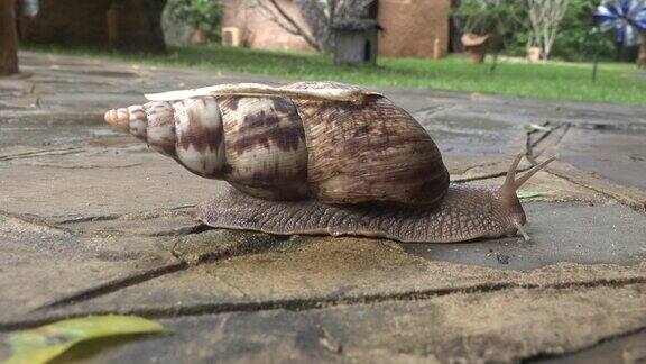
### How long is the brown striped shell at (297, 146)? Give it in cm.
12.5 centimeters

